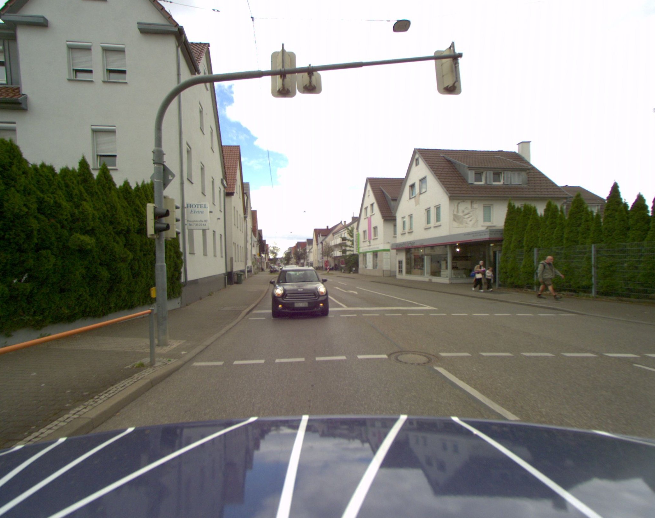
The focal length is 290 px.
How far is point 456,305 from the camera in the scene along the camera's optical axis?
12264 mm

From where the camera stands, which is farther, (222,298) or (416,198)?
(416,198)

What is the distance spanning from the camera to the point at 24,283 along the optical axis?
4735 millimetres

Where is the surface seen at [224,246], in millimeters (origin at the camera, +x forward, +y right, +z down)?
(18879, -6925, -832)

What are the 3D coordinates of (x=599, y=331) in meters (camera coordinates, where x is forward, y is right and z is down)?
(7.93, 6.91, 1.87)

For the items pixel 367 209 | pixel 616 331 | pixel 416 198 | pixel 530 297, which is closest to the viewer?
pixel 616 331

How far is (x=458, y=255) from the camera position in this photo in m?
27.4

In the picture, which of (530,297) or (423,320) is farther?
(530,297)

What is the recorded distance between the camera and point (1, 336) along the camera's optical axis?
4518mm

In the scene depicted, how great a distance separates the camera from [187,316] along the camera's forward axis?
30.2ft

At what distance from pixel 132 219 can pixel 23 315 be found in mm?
3274

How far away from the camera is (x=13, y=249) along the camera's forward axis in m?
4.50

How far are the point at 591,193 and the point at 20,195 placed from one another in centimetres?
5476

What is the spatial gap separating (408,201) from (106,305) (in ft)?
84.9

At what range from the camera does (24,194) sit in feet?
15.6

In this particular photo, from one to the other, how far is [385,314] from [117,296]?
7.91 m

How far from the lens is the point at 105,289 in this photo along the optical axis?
6444mm

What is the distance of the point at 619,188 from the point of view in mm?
11864

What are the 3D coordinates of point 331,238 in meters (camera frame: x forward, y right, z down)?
(75.19, 0.67, -5.22)

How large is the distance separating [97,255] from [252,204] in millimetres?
35440

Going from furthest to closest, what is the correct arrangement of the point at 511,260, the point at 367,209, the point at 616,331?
the point at 367,209
the point at 511,260
the point at 616,331

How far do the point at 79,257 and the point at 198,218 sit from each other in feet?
17.3

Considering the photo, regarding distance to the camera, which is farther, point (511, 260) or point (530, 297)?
point (511, 260)
